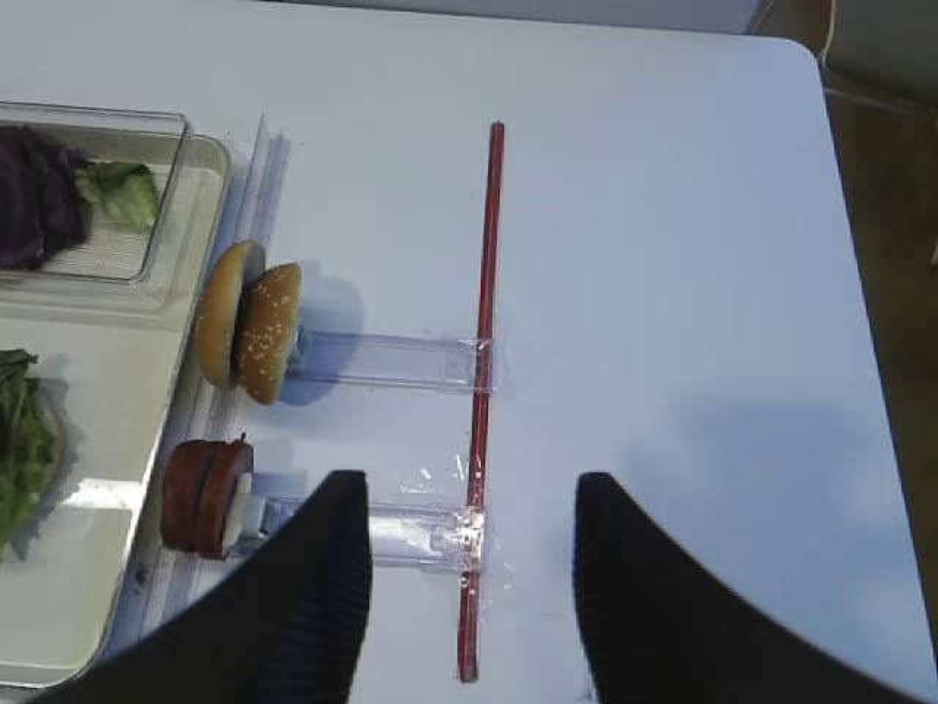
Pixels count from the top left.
fingers closest to the tray near x=106, y=338 or the long red strip = The long red strip.
